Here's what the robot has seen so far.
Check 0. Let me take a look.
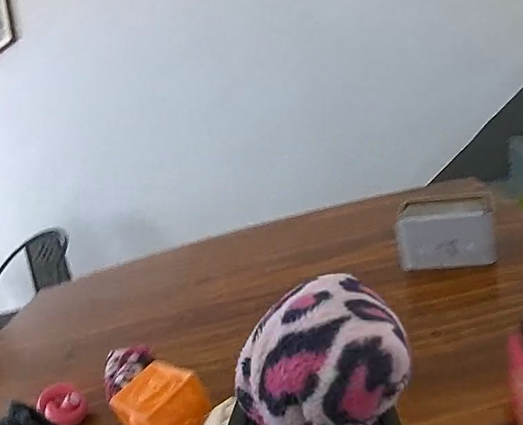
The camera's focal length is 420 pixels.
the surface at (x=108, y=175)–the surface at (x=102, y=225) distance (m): 0.29
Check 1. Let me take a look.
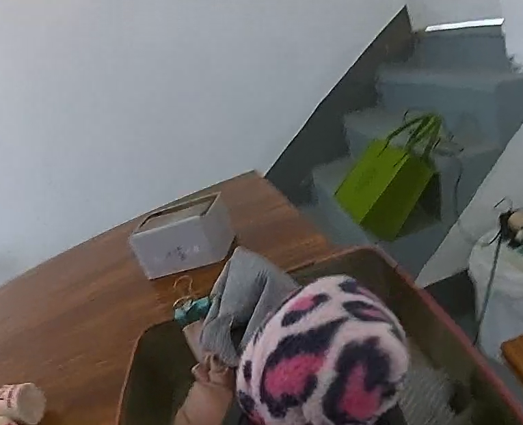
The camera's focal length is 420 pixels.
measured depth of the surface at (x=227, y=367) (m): 0.21
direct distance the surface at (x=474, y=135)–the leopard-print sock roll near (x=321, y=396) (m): 1.32
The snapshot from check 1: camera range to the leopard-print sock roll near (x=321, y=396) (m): 0.08
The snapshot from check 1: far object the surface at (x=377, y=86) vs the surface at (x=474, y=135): surface at (x=377, y=86)
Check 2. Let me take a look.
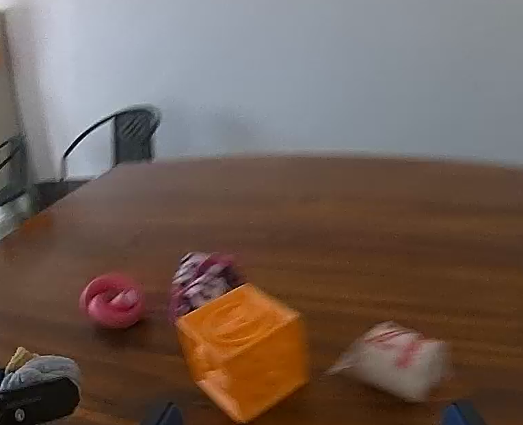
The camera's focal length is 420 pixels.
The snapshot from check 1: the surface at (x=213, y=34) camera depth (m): 1.77
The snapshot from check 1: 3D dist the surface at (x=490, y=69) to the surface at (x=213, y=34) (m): 1.15
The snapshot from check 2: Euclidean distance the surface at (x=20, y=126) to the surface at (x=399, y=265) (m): 3.46
